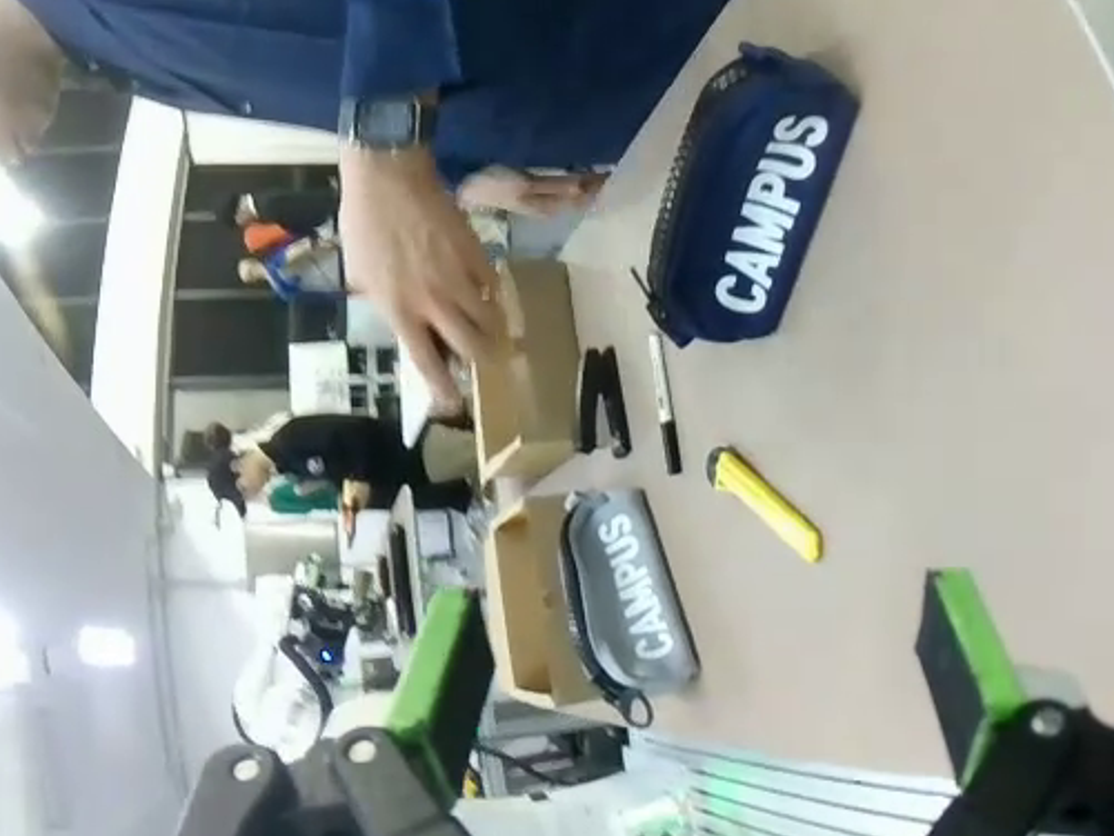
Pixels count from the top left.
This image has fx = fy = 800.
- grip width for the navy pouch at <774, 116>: 104 mm
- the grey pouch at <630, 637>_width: 107 mm
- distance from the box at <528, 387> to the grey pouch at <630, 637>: 335 mm
